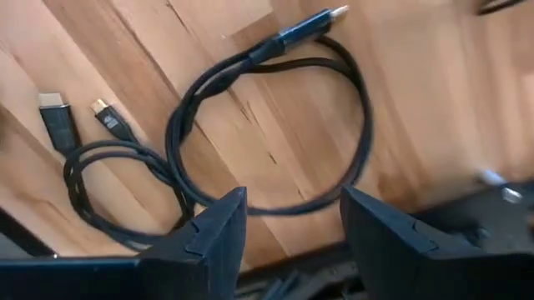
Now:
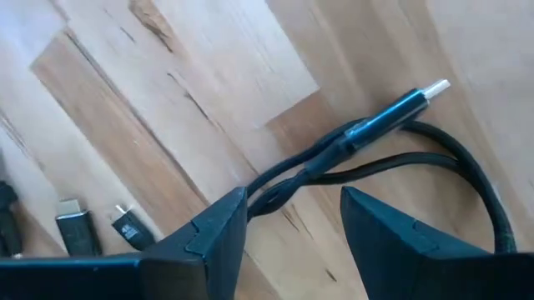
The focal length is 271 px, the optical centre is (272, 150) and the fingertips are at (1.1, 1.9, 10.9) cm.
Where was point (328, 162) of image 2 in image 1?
[265, 54]
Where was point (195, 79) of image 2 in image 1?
out of view
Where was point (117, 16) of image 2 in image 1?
out of view
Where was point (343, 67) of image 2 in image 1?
out of view
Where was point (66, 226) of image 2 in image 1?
[48, 115]
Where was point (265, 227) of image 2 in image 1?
[220, 114]
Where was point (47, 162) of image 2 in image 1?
[24, 56]
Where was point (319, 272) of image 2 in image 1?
[264, 157]
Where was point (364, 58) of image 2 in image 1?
out of view
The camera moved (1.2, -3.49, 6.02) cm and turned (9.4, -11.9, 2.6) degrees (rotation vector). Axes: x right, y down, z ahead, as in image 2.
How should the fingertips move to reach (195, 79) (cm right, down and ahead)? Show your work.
Match in image 1: out of view, so can't triangulate
Estimated depth ≈ 14.1 cm
Right of the camera = (x − centre x) × depth ÷ focal length = (195 − 272) × 14.1 ÷ 271 = -4.0 cm
Down from the camera = (y − centre y) × depth ÷ focal length = (79 − 150) × 14.1 ÷ 271 = -3.7 cm
From the fingertips = (right, down, depth) − fingertips = (-4.0, -3.7, 14.1) − (1.1, 1.9, 10.9) = (-5.1, -5.6, 3.2) cm
Between the fingers? no
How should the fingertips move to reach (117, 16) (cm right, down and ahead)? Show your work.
Match in image 1: out of view, so can't triangulate
Estimated depth ≈ 13.8 cm
Right of the camera = (x − centre x) × depth ÷ focal length = (117 − 272) × 13.8 ÷ 271 = -7.9 cm
Down from the camera = (y − centre y) × depth ÷ focal length = (16 − 150) × 13.8 ÷ 271 = -6.8 cm
From the fingertips = (right, down, depth) − fingertips = (-7.9, -6.8, 13.8) − (1.1, 1.9, 10.9) = (-9.0, -8.7, 2.9) cm
Between the fingers? no
